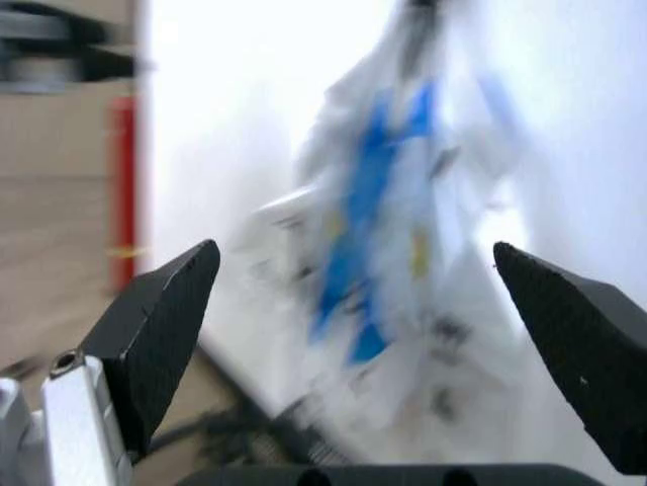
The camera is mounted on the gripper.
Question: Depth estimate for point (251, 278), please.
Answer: ~24.1 in.

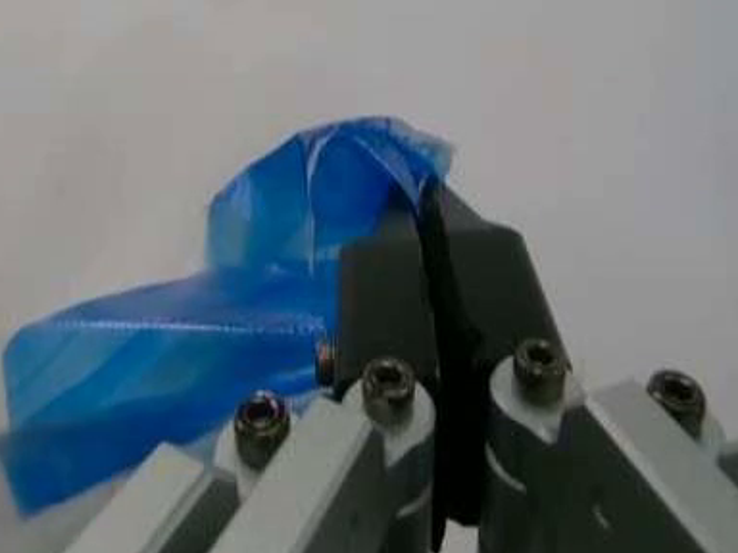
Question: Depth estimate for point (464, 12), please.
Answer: ~21.8 in.

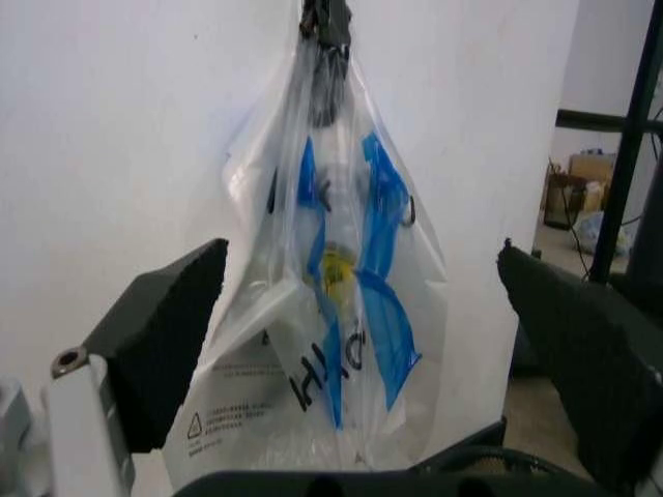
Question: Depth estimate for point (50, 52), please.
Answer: ~10.3 in.

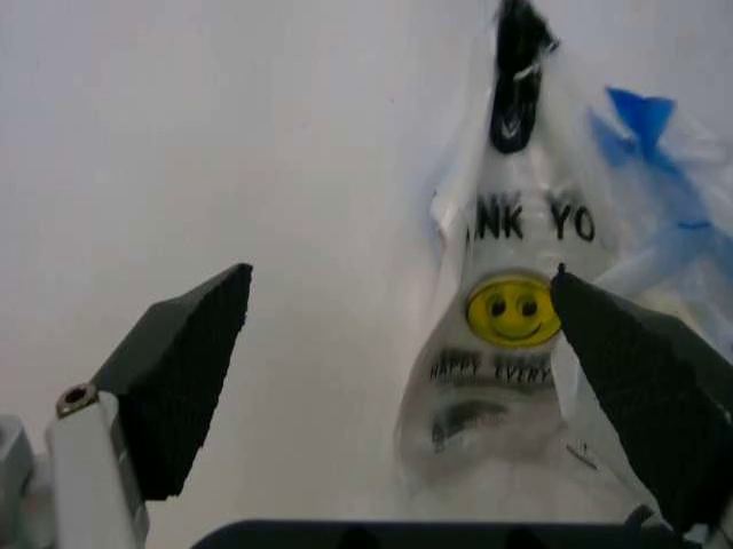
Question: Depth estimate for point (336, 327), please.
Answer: ~17.0 in.

